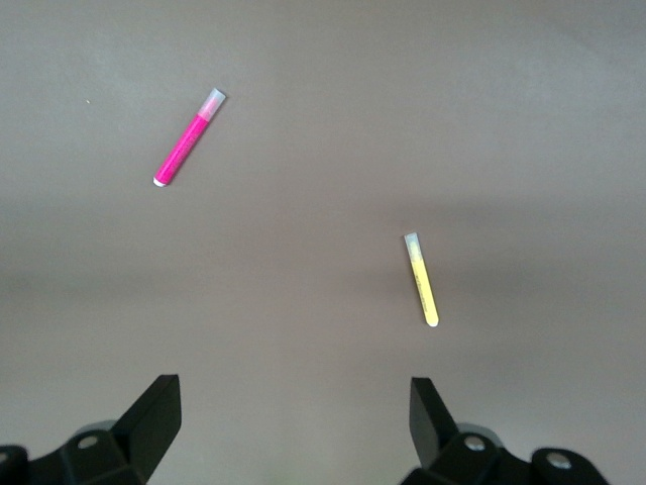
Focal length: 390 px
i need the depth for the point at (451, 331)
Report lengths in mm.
531 mm

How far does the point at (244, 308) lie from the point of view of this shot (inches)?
20 in

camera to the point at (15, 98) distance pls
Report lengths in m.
0.44 m

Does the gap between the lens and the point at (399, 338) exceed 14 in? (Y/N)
Y

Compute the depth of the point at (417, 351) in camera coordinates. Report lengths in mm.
538 mm

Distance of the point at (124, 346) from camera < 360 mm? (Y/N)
N

